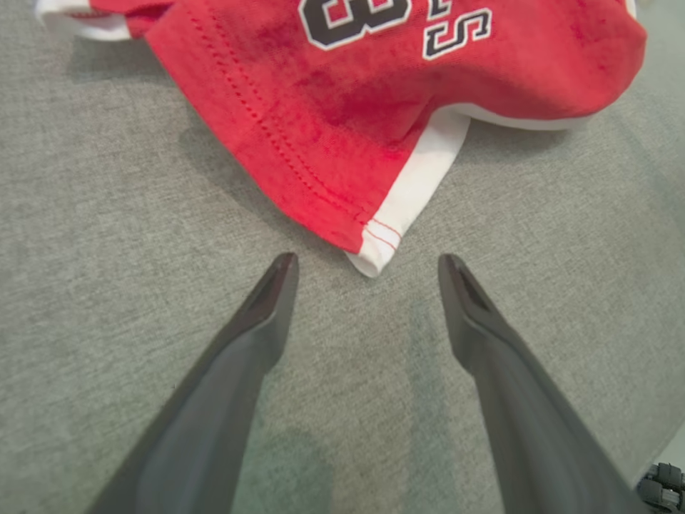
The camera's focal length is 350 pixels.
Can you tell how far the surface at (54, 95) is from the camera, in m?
0.116m, roughly.

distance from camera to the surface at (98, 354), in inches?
3.6in from the camera.

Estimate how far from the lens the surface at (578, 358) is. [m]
It's about 0.136m away.

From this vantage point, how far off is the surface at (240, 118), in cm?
Depth: 10.0cm.

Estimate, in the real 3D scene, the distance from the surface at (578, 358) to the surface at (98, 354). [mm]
Somewhere around 165mm.

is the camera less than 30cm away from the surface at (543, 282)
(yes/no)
Yes

